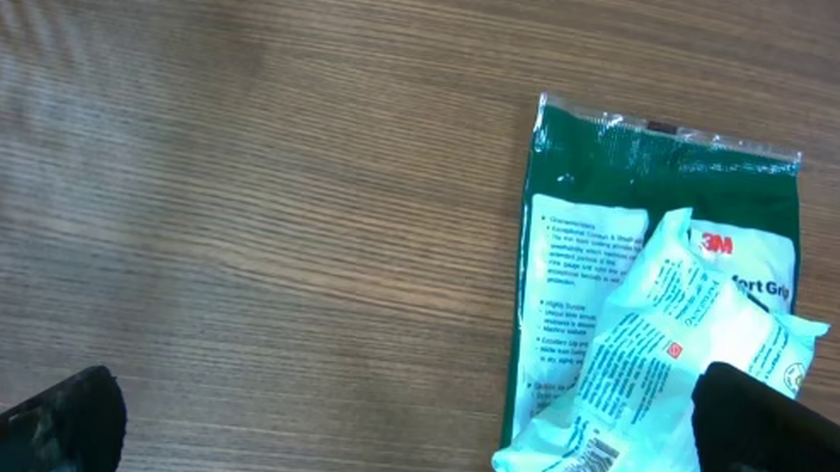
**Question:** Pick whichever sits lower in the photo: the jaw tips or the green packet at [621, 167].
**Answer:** the jaw tips

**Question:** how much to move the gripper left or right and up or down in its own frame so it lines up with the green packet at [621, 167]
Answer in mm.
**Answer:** right by 93 millimetres and down by 23 millimetres

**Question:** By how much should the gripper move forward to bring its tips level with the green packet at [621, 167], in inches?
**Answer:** around 6 inches

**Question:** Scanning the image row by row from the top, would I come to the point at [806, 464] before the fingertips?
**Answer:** no

